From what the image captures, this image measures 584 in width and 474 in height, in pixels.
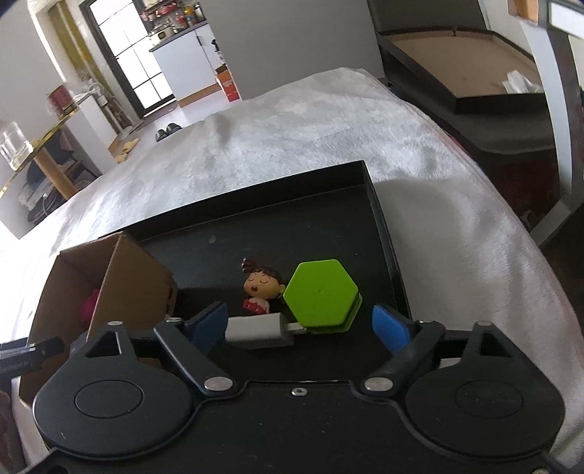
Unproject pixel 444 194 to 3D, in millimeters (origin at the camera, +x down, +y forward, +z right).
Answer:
(-47, 257, 154)

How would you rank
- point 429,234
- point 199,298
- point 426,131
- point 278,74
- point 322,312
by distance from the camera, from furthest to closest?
point 278,74 > point 426,131 > point 199,298 > point 429,234 > point 322,312

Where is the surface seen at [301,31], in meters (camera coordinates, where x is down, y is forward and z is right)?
(-1.152, 1.191, 0.014)

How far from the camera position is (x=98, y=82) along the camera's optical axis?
87.12 inches

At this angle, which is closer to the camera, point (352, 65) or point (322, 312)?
point (322, 312)

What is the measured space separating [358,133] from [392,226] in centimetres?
18.6

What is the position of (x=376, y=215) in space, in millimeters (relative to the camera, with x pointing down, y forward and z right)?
(-23, 263, 77)

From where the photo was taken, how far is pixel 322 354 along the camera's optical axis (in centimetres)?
20.3

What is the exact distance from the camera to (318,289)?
185mm

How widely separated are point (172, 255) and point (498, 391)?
1.145 ft

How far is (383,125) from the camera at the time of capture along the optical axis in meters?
0.367

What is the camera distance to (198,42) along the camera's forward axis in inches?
77.68

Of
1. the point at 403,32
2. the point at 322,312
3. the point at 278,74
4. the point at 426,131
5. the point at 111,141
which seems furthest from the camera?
the point at 111,141

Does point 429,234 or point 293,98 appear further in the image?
point 293,98

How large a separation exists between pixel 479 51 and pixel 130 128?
346.9 centimetres

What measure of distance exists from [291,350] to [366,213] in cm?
15.6

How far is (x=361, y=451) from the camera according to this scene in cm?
3.7

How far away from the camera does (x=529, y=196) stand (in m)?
0.435

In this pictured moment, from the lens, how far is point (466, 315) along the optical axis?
0.592ft

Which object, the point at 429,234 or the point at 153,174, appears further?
the point at 153,174

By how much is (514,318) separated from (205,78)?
2942mm

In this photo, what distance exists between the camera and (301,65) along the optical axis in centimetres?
135.3

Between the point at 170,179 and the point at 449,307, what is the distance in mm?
506
